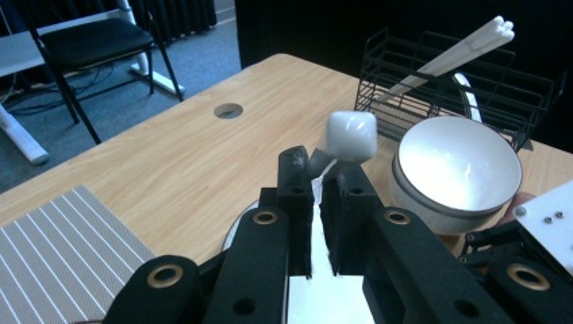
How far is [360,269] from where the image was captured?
0.273 ft

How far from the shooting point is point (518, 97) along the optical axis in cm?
105.6

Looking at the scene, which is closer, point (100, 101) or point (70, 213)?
point (70, 213)

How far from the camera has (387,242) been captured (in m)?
0.07

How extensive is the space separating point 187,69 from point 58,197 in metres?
1.74

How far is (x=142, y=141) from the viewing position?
0.45 metres

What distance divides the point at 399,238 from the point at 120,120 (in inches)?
67.11

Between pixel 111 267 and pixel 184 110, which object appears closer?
pixel 111 267

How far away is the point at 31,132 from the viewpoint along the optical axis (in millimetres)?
1427

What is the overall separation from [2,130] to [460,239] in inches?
76.83

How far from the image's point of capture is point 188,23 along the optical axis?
2216mm

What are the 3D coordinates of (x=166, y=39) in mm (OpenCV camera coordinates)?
(-877, -901, 2136)

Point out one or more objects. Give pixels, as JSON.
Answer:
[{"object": "white spoon", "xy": [350, 135]}]

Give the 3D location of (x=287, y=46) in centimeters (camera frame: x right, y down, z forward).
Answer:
(0.2, -63.7, 160.5)

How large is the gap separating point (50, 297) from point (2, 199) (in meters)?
0.17

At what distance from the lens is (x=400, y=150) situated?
12.06 inches

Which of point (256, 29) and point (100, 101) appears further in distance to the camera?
point (100, 101)

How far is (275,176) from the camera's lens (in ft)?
1.30
